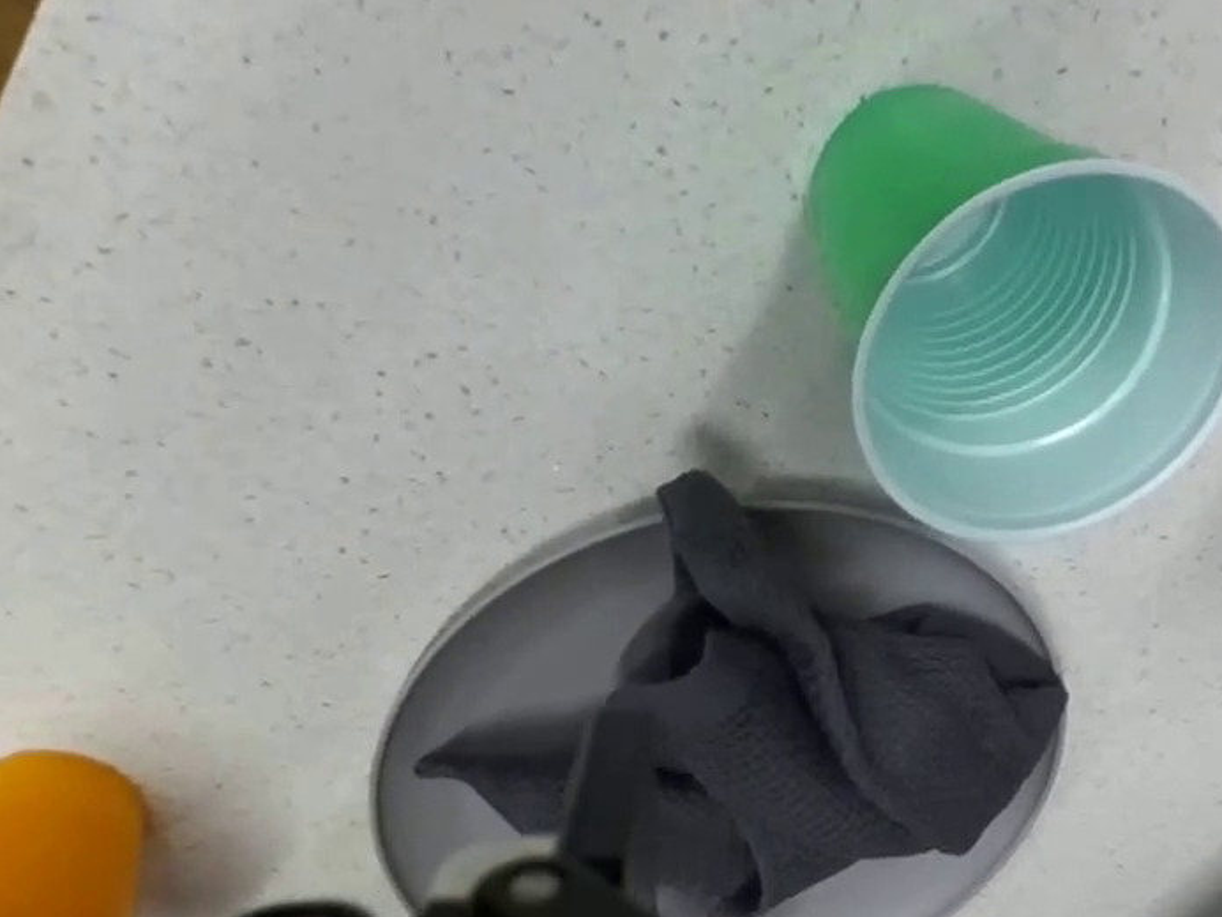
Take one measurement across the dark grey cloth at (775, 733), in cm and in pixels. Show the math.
Physical span ≈ 13.3 cm
Edge pixels: (636, 659), (976, 840)
Apparent span = √((976 − 636)² + (840 − 659)²) = 385 px
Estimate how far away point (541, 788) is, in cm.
44.9
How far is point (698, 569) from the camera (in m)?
0.377
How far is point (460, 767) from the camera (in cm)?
45.8
